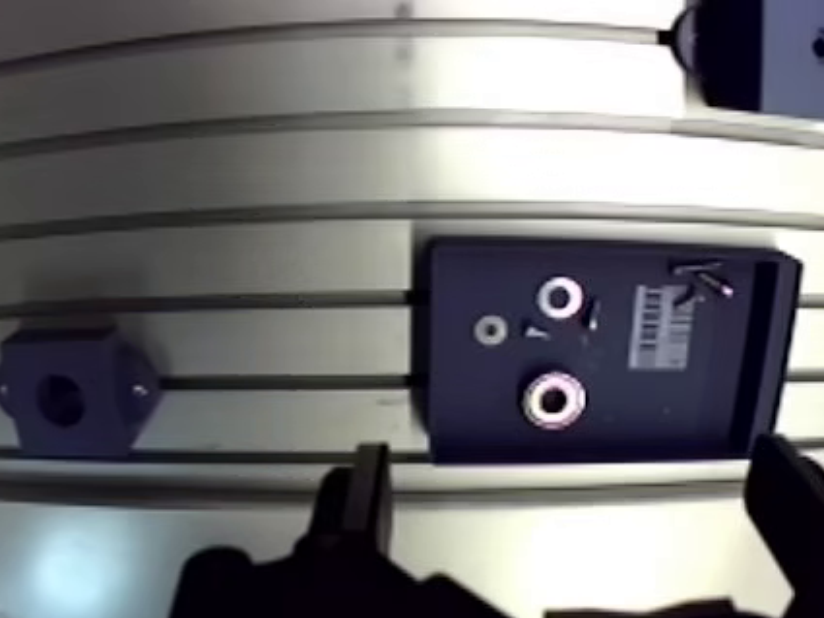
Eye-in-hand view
[request] To separate the small washer at [489, 334] from the blue housing by inserting the gripper between them, on which side of the blue housing does it enter in the image, left or right?
[reply] right
[request] Suppose someone pokes the blue housing so it slides right in the picture; does it go toward the centre or away from the centre of the frame?
[reply] toward the centre
